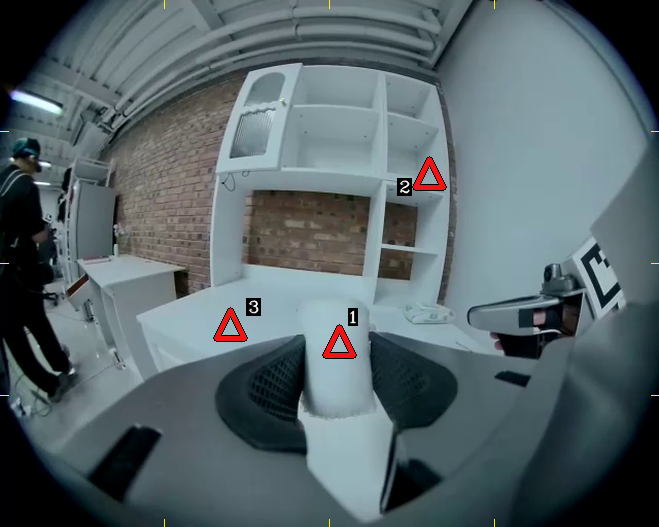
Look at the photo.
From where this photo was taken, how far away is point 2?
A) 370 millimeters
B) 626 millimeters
B
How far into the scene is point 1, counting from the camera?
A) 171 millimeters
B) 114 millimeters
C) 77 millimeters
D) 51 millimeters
C
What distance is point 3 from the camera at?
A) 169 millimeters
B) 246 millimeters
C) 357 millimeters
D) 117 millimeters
C
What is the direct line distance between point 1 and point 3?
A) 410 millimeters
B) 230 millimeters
A
